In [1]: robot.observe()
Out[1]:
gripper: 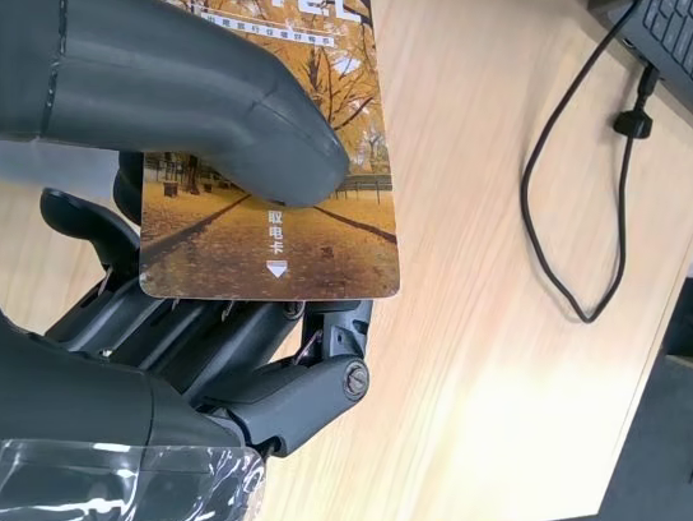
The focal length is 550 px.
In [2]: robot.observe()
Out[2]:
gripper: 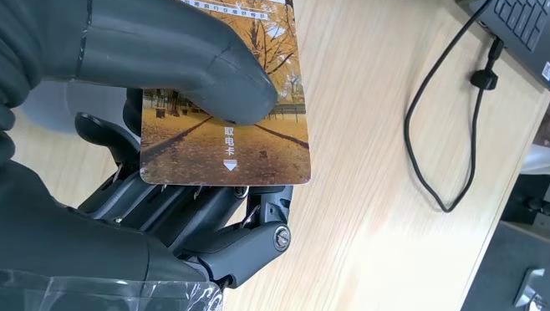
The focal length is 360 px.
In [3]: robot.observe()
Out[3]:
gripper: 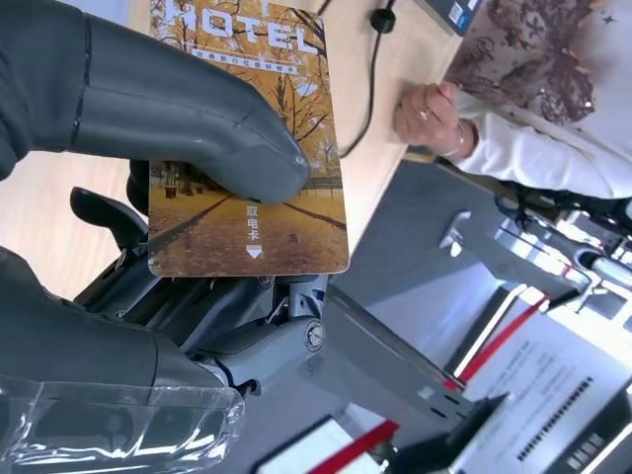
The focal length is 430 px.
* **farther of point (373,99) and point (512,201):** point (512,201)
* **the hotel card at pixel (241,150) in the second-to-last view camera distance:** 12 cm
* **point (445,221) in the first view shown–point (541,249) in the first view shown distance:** 10 cm
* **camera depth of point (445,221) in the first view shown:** 31 cm
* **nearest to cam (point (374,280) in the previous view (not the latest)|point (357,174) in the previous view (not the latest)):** point (357,174) in the previous view (not the latest)
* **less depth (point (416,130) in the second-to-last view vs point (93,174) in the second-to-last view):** point (93,174) in the second-to-last view
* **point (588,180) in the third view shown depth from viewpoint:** 71 cm
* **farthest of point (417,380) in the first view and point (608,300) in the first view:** point (608,300) in the first view
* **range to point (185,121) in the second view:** 11 cm
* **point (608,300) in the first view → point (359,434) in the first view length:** 24 cm
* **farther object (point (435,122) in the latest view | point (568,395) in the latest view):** point (568,395) in the latest view
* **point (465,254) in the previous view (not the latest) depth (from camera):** 47 cm
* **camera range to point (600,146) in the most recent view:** 70 cm
